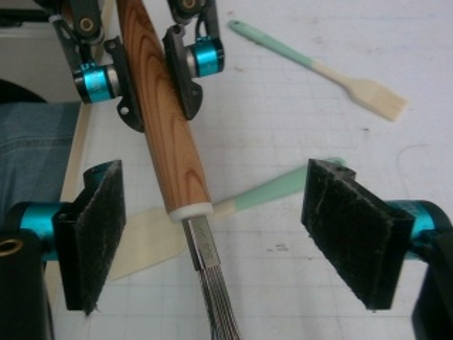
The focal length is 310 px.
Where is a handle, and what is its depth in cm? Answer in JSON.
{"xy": [174, 156], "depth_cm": 12.4}
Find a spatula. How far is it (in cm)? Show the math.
Pixel: (368, 94)
Endpoints: (228, 23), (401, 110)
Size in pixels = sqrt((401 - 228)^2 + (110 - 23)^2) = 194 px
Actual size ≈ 20.3 cm
Depth = focal length * actual size / size in pixels = 310 * 20.3 / 194 = 32.4 cm
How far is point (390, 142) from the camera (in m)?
0.28
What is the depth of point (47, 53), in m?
1.29
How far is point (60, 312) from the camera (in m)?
0.21
